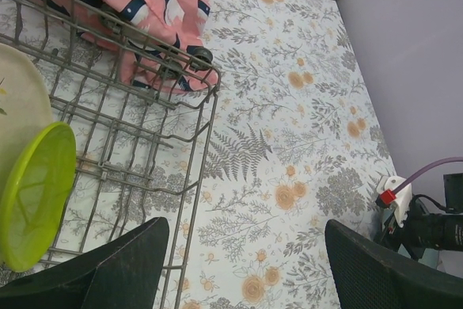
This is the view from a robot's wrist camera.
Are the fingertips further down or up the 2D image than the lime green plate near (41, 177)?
down

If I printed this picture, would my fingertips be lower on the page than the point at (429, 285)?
no

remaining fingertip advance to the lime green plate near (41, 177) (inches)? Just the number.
5.8

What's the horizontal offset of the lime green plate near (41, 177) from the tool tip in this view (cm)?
left: 23.0

